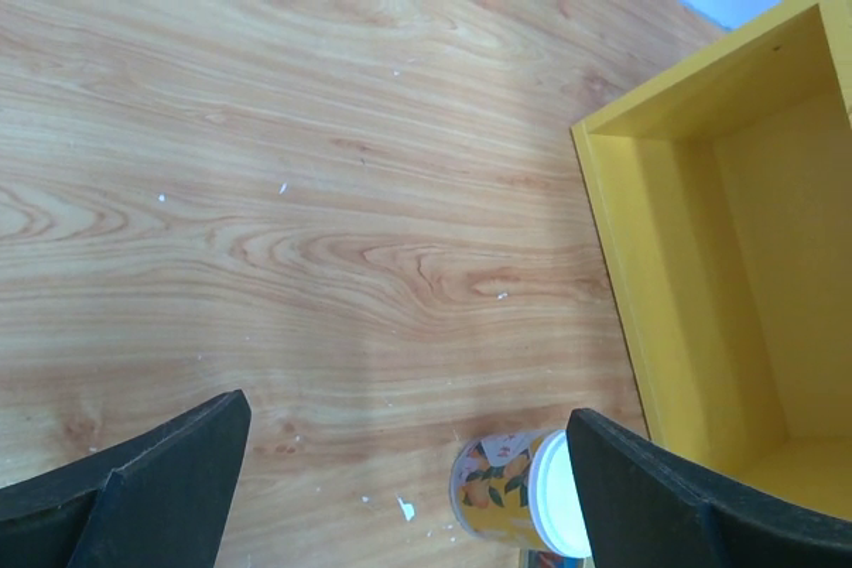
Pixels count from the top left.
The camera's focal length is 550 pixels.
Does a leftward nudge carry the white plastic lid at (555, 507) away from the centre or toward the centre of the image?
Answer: Toward the centre.
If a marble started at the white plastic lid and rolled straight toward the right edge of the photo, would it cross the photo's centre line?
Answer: No.
